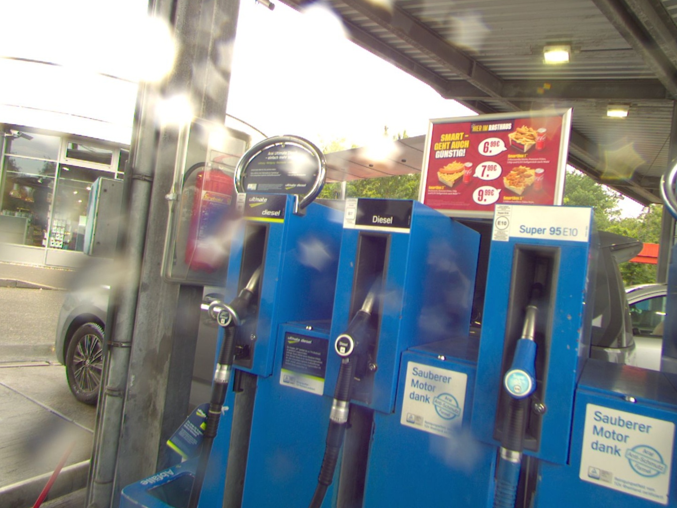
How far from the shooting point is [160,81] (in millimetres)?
2034

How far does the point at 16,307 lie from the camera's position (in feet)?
25.4

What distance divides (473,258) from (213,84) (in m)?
1.29

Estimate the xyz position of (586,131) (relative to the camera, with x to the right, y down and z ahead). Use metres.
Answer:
(0.69, -0.33, 1.26)

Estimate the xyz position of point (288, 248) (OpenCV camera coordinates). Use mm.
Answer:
(-158, -17, 1453)

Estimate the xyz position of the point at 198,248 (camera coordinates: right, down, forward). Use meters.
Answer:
(-0.53, -0.02, 1.78)

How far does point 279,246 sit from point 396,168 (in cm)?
1375

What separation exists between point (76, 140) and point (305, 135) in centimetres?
1436

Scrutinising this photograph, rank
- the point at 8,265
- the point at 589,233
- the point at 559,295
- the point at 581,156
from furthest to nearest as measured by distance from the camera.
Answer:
the point at 8,265 → the point at 559,295 → the point at 589,233 → the point at 581,156

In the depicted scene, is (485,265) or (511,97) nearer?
(511,97)

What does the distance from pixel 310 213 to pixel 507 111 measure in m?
0.66

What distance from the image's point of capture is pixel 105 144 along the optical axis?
13.6 m

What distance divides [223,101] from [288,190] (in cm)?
89

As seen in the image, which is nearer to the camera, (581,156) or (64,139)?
(581,156)

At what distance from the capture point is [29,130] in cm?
1320

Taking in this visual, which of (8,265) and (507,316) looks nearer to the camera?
(507,316)

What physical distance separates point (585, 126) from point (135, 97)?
1898 mm

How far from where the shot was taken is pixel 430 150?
1.33 meters

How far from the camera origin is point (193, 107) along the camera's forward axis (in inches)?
81.2

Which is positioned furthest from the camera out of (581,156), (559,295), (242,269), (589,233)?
(559,295)

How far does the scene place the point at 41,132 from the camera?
43.4ft

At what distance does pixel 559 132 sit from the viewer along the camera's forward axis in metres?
1.30

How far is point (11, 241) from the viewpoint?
13.6 metres
